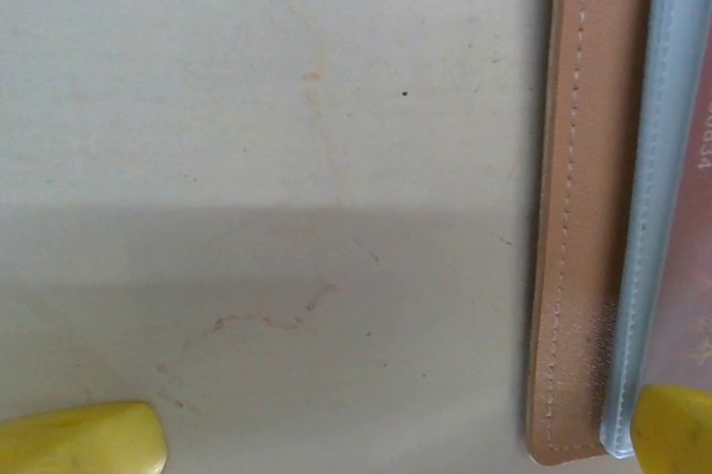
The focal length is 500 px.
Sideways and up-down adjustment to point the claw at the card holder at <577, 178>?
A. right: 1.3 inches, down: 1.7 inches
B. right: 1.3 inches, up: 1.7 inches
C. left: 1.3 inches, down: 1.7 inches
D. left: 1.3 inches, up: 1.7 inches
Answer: B.
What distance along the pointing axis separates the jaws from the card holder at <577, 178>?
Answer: 0.4 inches.
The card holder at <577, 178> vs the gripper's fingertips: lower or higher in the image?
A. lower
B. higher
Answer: B.
